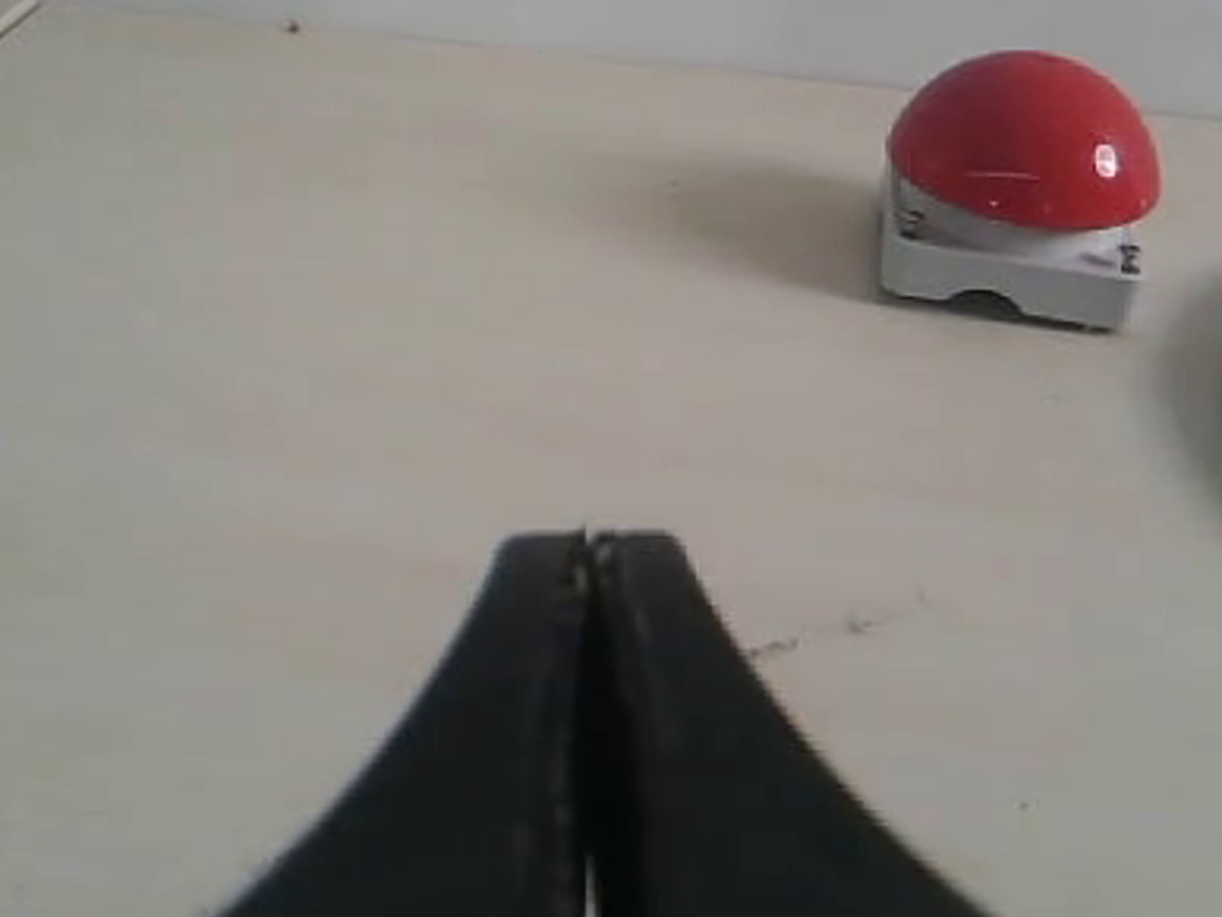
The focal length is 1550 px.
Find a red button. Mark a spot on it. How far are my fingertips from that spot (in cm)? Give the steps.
Where the fingertips would meet: at (602, 646), depth ≈ 12.0 cm
Red button: at (1022, 137), depth ≈ 50.9 cm
Ahead = object depth - fingertip depth = 50.9 - 12.0 = 38.9 cm
Right of the fingertips ≈ 14.3 cm
Down from the fingertips ≈ -6.3 cm
Distance = √(ahead² + right² + down²) = √(38.9² + 14.3² + (-6.3)²) = 41.9 cm
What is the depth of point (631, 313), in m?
0.532
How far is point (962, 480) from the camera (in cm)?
45.5
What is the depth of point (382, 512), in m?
0.439
